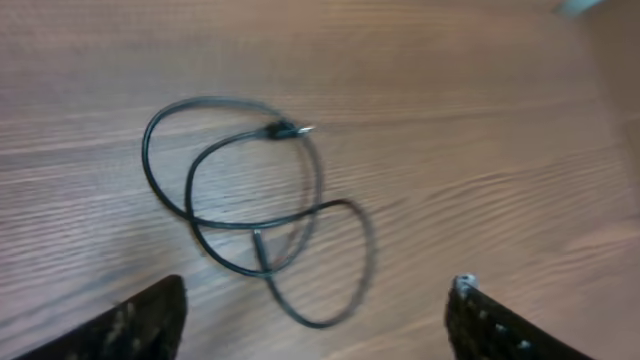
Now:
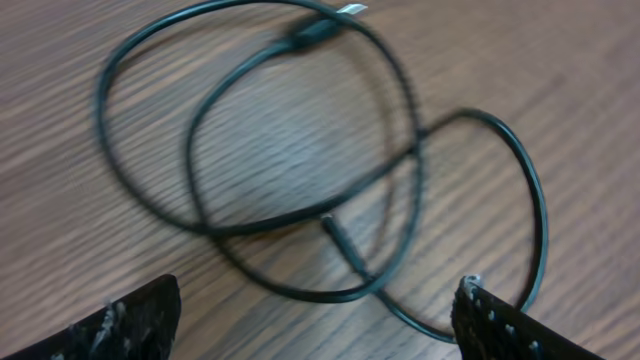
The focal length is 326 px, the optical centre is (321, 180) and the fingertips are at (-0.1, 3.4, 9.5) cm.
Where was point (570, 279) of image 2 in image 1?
[373, 309]
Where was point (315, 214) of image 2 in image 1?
[252, 228]
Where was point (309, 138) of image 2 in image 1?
[261, 187]
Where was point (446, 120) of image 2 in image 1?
[337, 202]
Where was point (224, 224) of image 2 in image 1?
[202, 218]
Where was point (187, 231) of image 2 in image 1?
[178, 215]
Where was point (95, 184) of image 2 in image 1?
[128, 171]
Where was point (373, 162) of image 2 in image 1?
[290, 212]
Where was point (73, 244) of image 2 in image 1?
[102, 202]
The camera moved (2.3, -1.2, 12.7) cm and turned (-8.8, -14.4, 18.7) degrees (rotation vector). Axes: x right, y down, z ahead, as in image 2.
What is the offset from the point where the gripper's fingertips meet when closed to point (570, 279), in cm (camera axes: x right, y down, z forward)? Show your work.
Match in image 1: (373, 309)
Lens distortion: small
With the camera's turn undone = (373, 309) rotated by (8.8, 14.4, -18.7) degrees = (490, 226)
Shift in x = 490 - 570 = -80 px
Pixels from centre = 490 - 321 = 169 px
Depth = (focal length * move right - pixels from centre * move ahead) / shift = (326 * 2.3 - 169 * 12.7) / (-80) = (749.8 - 2146.3) / (-80) = -1396.5 / (-80) = 17.5 cm
Right of the camera: about 13.6 cm
Down from the camera: about 5.4 cm
Offset = (right, down, depth) - fingertips = (13.6, 5.4, 17.5) - (-0.1, 3.4, 9.5) = (13.7, 2.0, 8.0) cm
Between the fingers? no
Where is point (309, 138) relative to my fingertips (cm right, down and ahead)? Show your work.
Match in image 1: (261, 187)
Lens distortion: small
With the camera's turn undone = (261, 187) rotated by (8.8, 14.4, -18.7) degrees = (339, 143)
Shift in x = 339 - 309 = 30 px
Pixels from centre = 339 - 321 = 18 px
Depth = (focal length * move right - pixels from centre * move ahead) / shift = (326 * 2.3 - 18 * 12.7) / 30 = (749.8 - 228.6) / 30 = 521.2 / 30 = 17.4 cm
Right of the camera = (x - centre x) * depth / focal length = (309 - 321) * 17.4 / 326 = -0.6 cm
Down from the camera = (y - centre y) * depth / focal length = (138 - 180) * 17.4 / 326 = -2.2 cm
Offset = (right, down, depth) - fingertips = (-0.6, -2.2, 17.4) - (-0.1, 3.4, 9.5) = (-0.5, -5.6, 7.9) cm
Between the fingers? no
